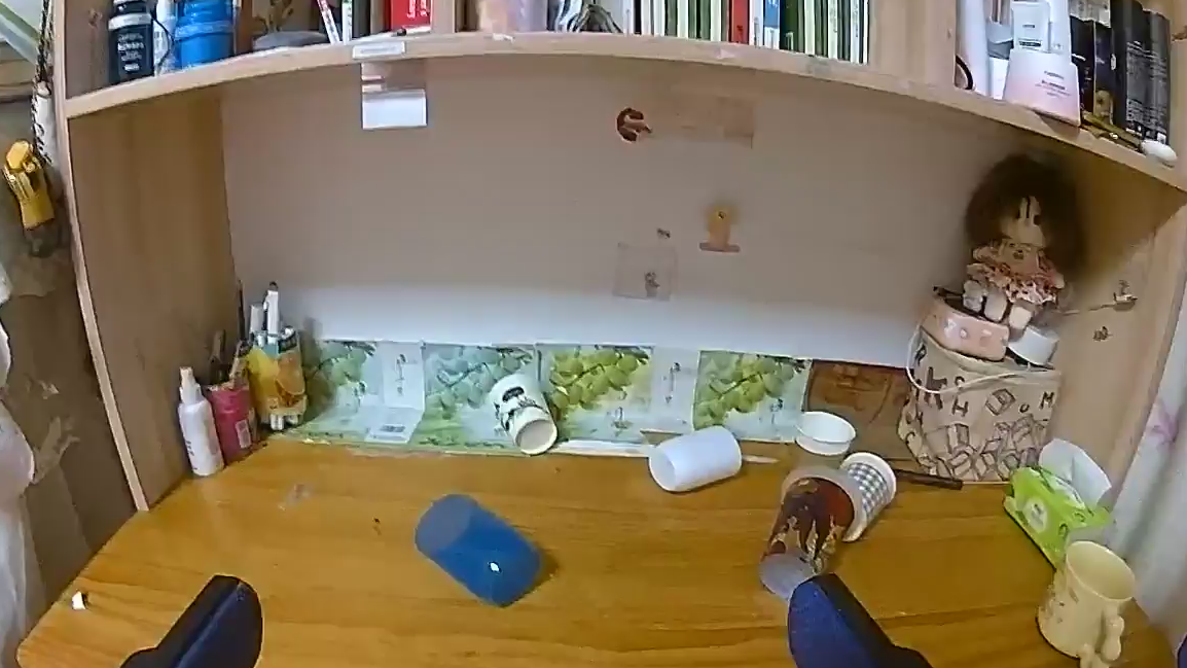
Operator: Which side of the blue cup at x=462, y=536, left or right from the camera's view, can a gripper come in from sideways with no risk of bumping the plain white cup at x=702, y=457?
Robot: left
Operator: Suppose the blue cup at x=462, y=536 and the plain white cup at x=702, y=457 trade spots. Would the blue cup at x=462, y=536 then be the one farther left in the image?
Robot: no
